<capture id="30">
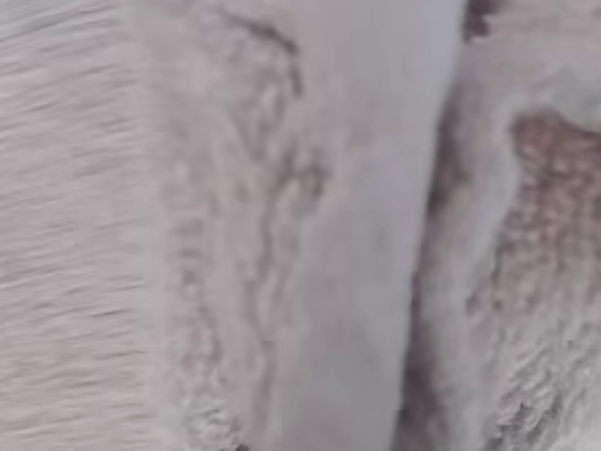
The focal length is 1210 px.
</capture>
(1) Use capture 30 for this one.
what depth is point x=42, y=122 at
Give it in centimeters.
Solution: ~16.5cm
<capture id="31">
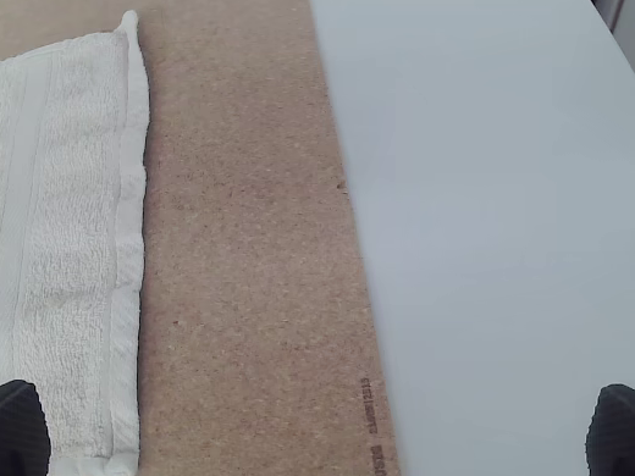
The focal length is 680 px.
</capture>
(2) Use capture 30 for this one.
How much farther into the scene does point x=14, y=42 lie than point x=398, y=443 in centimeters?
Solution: ~7.6cm
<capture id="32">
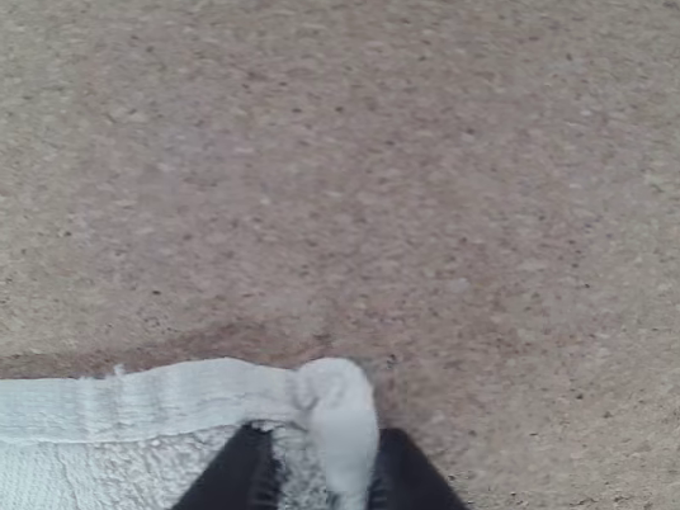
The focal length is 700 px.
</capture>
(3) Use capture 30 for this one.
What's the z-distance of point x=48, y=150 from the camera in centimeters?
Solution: ~16.6cm
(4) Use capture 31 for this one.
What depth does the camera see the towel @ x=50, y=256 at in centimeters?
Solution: ~30.3cm
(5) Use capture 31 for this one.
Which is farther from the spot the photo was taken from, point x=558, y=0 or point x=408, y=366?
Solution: point x=558, y=0
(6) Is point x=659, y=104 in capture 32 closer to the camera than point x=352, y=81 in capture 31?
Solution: yes
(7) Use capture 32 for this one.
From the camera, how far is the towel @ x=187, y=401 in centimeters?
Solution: ~10.1cm
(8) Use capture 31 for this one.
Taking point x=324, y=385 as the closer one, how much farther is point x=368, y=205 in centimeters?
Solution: ~4.2cm
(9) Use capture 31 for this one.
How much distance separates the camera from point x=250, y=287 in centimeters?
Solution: ~29.4cm
